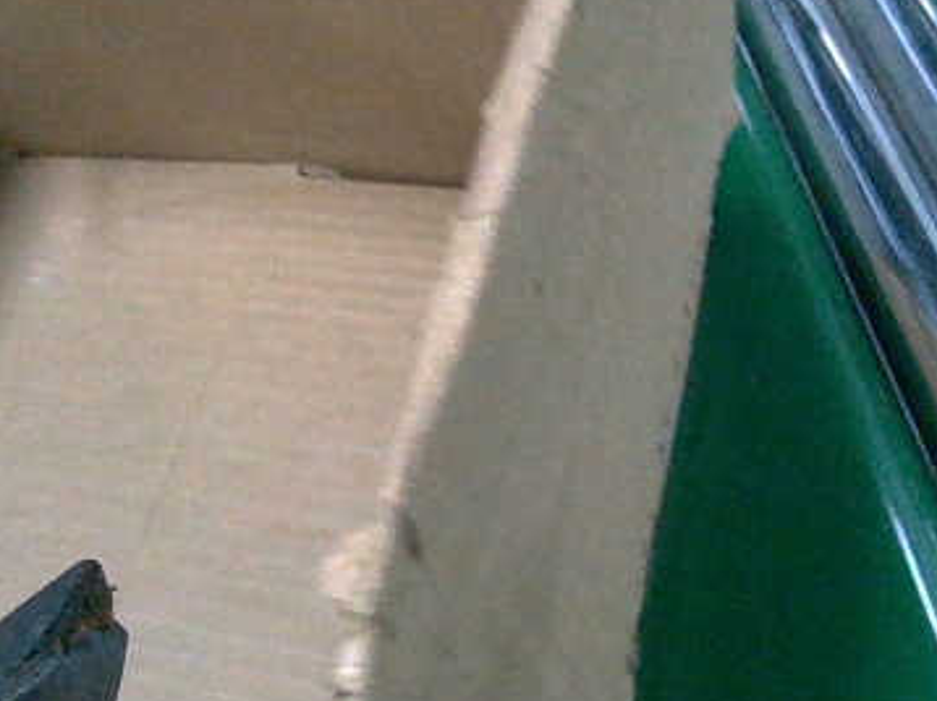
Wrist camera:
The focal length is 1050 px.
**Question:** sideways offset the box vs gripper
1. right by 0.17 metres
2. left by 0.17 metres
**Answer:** 2.

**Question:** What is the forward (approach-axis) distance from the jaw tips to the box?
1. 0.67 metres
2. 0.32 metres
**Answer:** 2.

